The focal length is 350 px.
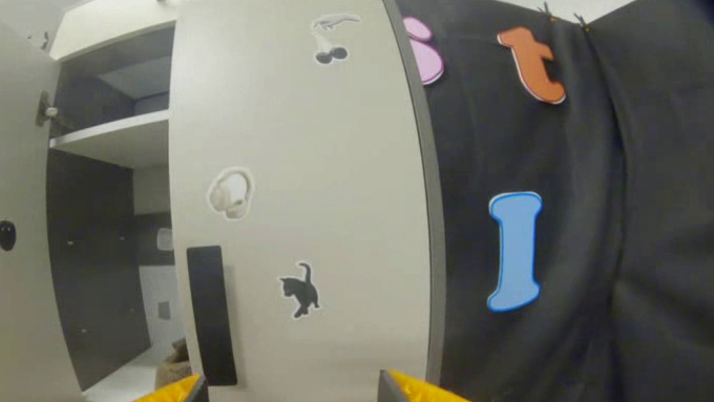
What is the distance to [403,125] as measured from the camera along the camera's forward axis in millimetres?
345

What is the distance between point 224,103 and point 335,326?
0.275 m

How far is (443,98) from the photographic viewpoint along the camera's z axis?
77.1 cm

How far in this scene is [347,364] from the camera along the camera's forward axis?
0.302 meters

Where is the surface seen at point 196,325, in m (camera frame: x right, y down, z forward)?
(-0.143, 0.129, 0.262)

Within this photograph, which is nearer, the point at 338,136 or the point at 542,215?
the point at 338,136

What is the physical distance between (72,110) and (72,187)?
146 mm

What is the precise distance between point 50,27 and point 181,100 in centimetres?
41.8

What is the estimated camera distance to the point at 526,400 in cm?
78.6

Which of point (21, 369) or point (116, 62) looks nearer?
point (21, 369)

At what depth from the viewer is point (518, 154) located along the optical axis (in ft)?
2.567

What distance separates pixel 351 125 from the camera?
0.330 m

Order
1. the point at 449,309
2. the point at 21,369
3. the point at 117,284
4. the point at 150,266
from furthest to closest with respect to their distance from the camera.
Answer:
1. the point at 449,309
2. the point at 150,266
3. the point at 117,284
4. the point at 21,369

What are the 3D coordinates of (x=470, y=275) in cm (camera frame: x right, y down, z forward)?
(28.3, 19.4, 76.9)

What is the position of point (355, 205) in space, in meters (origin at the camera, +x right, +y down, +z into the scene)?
(-0.001, 0.004, 0.321)

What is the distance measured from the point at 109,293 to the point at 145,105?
44.8 cm

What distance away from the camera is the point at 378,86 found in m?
0.342

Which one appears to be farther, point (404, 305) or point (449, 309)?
point (449, 309)

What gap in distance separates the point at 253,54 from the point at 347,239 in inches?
9.50

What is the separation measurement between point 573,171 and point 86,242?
112.0 cm

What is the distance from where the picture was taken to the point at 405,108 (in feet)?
1.141

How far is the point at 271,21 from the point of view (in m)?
0.326

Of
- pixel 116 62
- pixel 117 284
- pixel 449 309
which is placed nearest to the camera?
pixel 116 62
